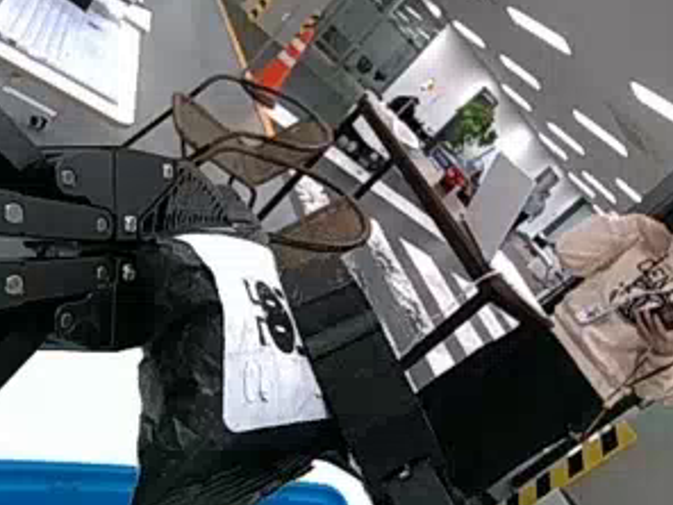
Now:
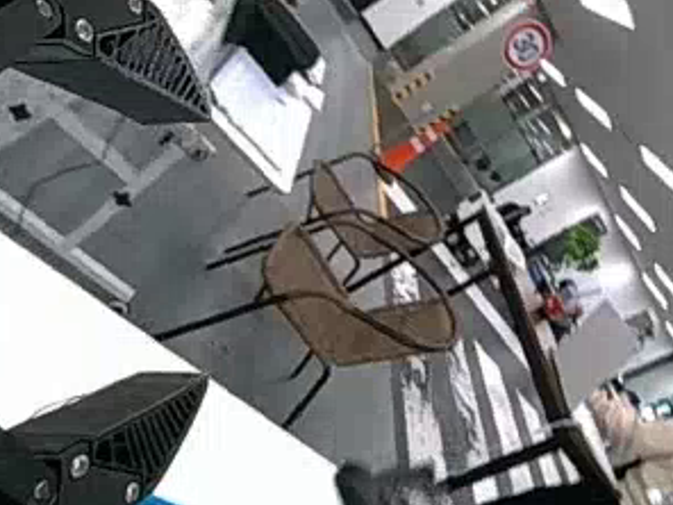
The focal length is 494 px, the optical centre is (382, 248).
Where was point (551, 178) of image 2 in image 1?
[433, 63]
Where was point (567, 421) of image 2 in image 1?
[488, 274]
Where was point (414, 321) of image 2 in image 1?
[325, 228]
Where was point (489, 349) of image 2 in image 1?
[419, 243]
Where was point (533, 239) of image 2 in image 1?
[431, 128]
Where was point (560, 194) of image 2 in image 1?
[446, 77]
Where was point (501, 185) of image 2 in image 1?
[388, 83]
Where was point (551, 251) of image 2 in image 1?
[451, 135]
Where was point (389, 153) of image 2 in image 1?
[262, 75]
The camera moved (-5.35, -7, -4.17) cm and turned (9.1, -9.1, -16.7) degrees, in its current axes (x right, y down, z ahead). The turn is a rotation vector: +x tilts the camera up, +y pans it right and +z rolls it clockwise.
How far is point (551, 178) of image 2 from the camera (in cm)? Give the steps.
In image 1: (433, 63)
Lens distortion: small
With the camera's turn undone = (433, 63) rotated by (-9.1, 9.1, 16.7) degrees = (550, 175)
Parallax in y = 175 - 178 = -3 px, too small to triangulate
Depth ≈ 931.6 cm
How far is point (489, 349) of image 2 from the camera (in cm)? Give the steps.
In image 1: (419, 243)
Lens distortion: small
With the camera's turn undone = (419, 243) rotated by (-9.1, 9.1, 16.7) degrees = (488, 345)
Parallax in y = 345 - 349 = -4 px, too small to triangulate
Depth ≈ 515.6 cm
